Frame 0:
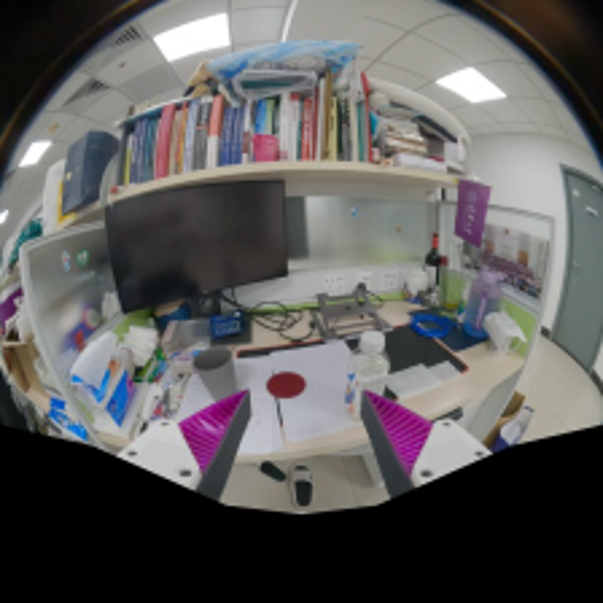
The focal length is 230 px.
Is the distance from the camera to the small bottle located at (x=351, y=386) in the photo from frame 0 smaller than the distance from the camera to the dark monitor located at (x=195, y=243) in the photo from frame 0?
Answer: Yes.
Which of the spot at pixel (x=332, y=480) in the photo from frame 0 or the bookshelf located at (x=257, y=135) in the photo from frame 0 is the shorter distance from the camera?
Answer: bookshelf located at (x=257, y=135) in the photo from frame 0
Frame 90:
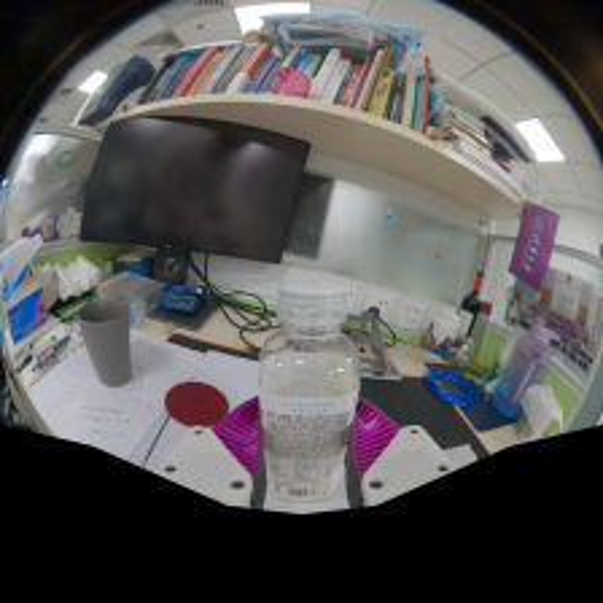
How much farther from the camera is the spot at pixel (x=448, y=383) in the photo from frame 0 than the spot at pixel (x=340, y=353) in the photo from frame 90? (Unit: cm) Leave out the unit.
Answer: 35.4
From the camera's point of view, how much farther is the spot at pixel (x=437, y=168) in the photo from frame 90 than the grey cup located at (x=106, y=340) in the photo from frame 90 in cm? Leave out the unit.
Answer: 20.1
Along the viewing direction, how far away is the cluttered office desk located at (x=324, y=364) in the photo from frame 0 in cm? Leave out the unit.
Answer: 58.2
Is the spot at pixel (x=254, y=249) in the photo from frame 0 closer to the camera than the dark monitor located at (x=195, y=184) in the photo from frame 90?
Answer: No.
